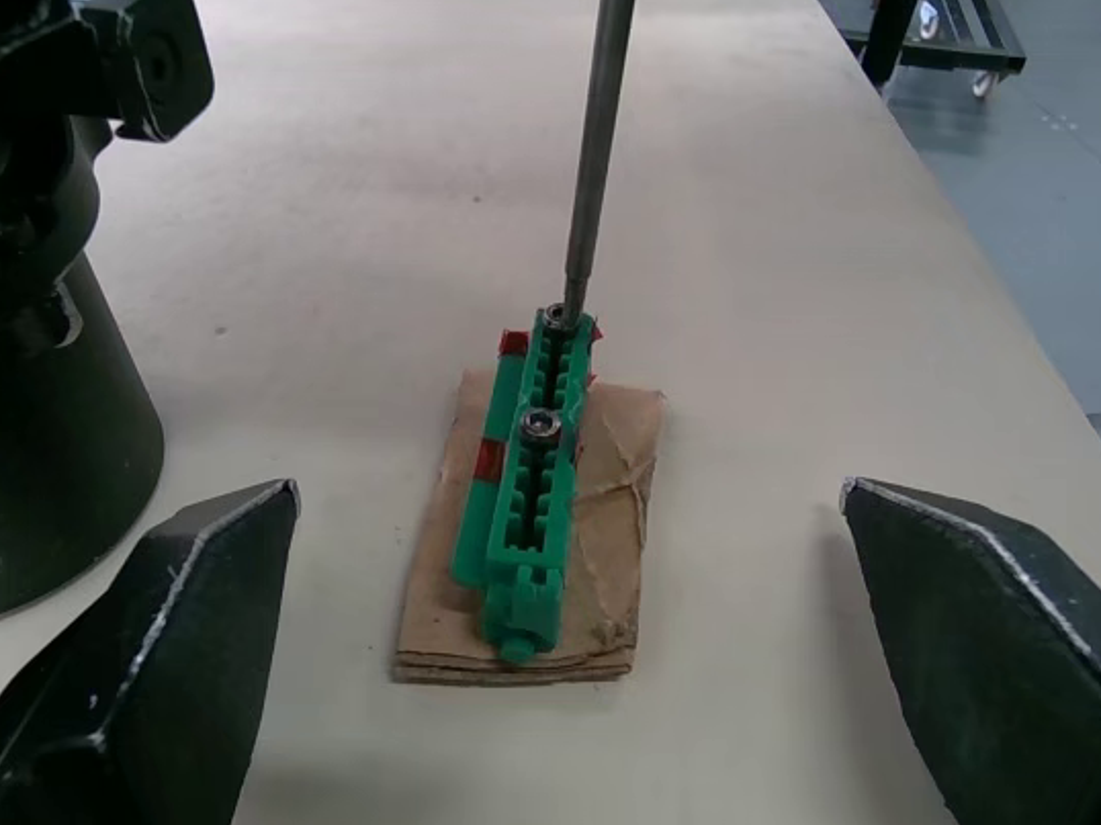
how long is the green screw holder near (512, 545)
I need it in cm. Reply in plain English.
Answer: Along its longest axis, the green screw holder near (512, 545) measures 4.3 centimetres.
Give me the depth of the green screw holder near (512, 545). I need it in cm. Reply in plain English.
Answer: Relative to the camera, the green screw holder near (512, 545) sits at a depth of 9.0 centimetres.
